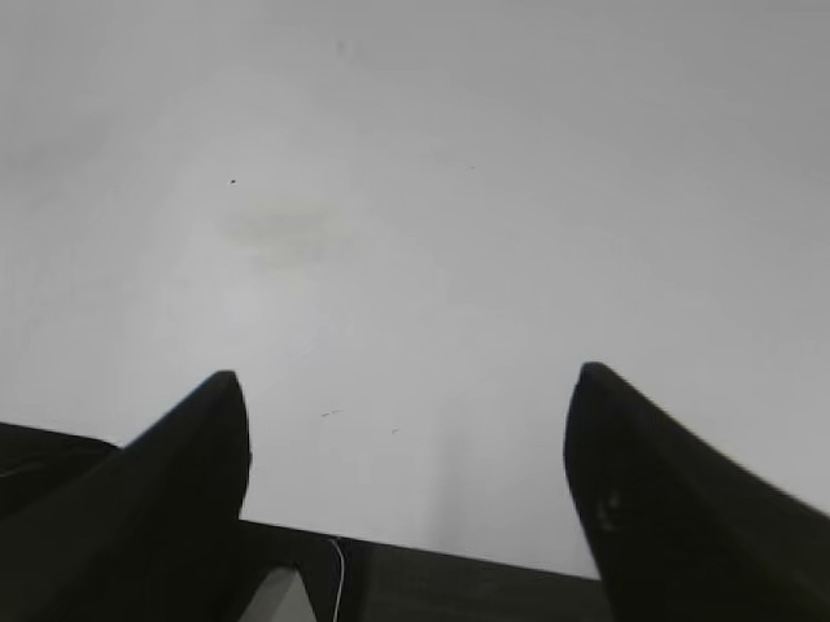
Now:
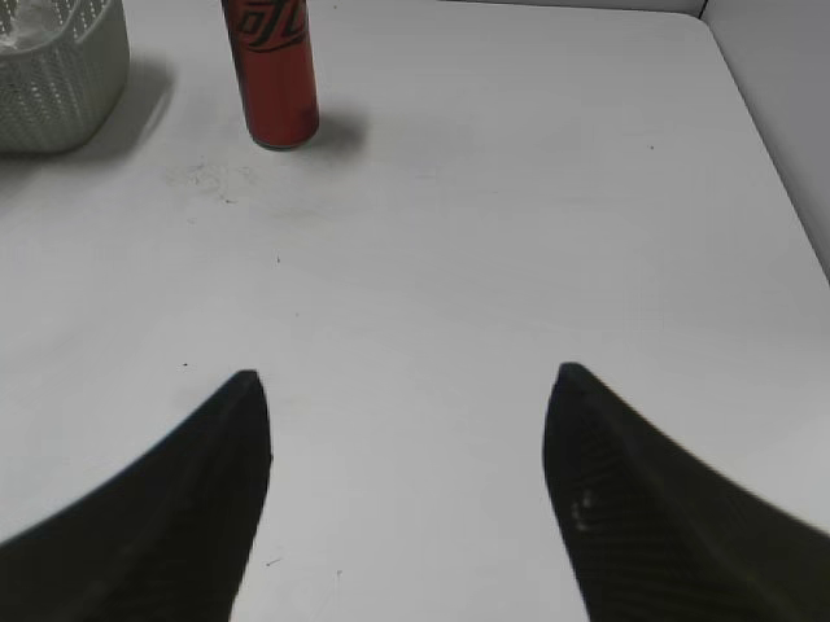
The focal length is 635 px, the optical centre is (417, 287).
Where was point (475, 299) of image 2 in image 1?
[548, 173]
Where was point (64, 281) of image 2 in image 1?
[100, 107]
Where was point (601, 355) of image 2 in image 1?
[678, 252]
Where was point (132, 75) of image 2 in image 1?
out of view
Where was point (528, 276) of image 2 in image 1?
[612, 149]
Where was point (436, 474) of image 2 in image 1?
[487, 366]
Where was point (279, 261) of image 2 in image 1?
[333, 104]
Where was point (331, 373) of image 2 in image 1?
[386, 246]
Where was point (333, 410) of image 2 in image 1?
[387, 287]
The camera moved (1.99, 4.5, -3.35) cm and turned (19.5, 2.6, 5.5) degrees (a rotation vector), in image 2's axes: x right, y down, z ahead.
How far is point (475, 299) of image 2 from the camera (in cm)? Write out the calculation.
In image 1: (548, 173)
Lens distortion: small
Corrected for the turn = (548, 173) rotated by (-19.5, -2.6, -5.5) degrees = (516, 380)
Disparity in y = 380 - 299 = 81 px
Pixels from centre = 380 - 287 = 93 px
Depth = (focal length * move down - pixels from centre * move ahead) / disparity = (635 * 4.5 - 93 * (-3.35)) / 81 = (2857.5 - (-311.55)) / 81 = 3169.05 / 81 = 39.1 cm
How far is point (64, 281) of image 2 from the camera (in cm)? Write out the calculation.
In image 1: (100, 107)
Lens distortion: small
Corrected for the turn = (100, 107) rotated by (-19.5, -2.6, -5.5) degrees = (67, 358)
Disparity in y = 358 - 281 = 77 px
Pixels from centre = 358 - 287 = 71 px
Depth = (focal length * move down - pixels from centre * move ahead) / disparity = (635 * 4.5 - 71 * (-3.35)) / 77 = (2857.5 - (-237.85)) / 77 = 3095.35 / 77 = 40.2 cm
